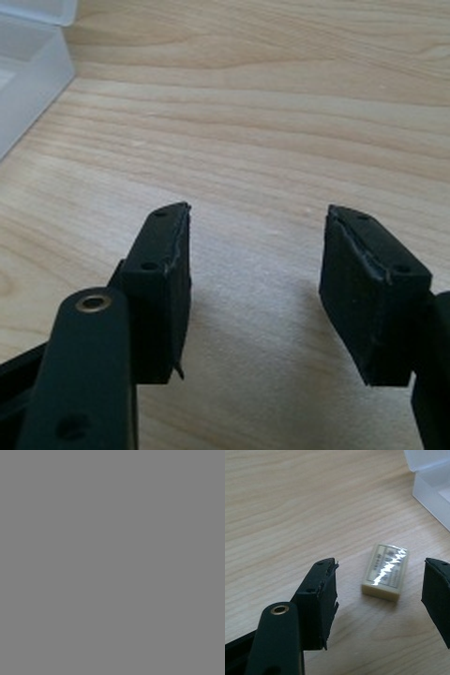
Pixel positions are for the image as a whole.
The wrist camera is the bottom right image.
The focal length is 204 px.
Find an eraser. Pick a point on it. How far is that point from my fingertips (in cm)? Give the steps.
Where the fingertips would meet: pixel (378, 574), depth ≈ 11.2 cm
Eraser: pixel (384, 573), depth ≈ 11.7 cm
Forward = object depth - fingertip depth = 11.7 - 11.2 = 0.5 cm
Right of the fingertips ≈ 0.4 cm
Down from the fingertips ≈ 0.0 cm
Distance = √(forward² + right² + down²) = √(0.5² + 0.4² + 0.0²) = 0.6 cm
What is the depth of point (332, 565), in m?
0.093
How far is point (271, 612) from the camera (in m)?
0.065
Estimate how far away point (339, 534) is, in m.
0.151
